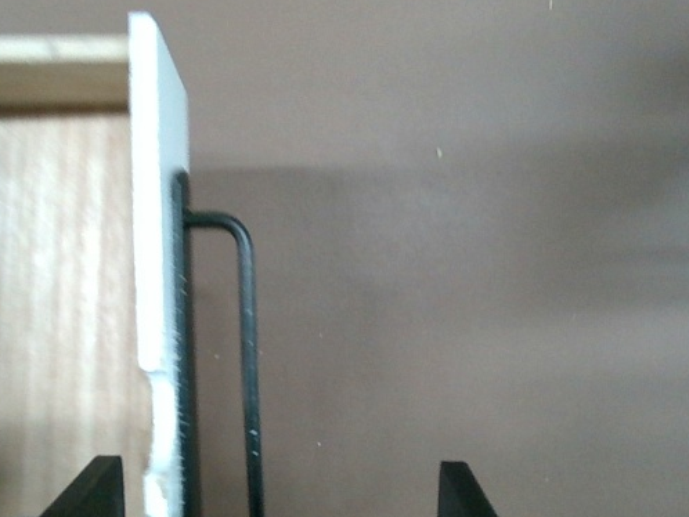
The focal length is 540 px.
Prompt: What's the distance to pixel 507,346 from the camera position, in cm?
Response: 40.8

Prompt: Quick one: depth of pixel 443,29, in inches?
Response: 16.7

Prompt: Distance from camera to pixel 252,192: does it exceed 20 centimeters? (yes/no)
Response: yes

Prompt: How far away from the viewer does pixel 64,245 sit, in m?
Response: 0.259

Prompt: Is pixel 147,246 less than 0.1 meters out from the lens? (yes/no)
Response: no

